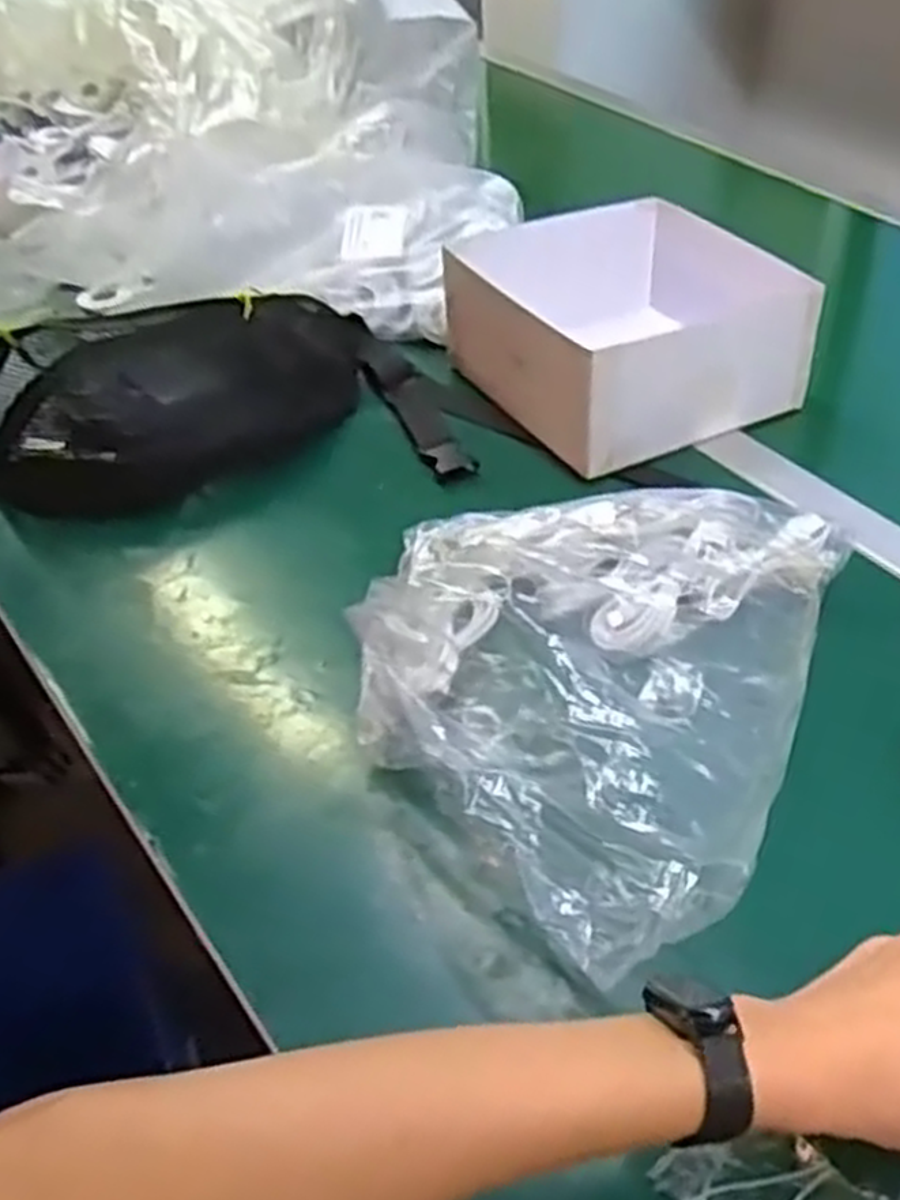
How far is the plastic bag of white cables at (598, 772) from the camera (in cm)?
53.8
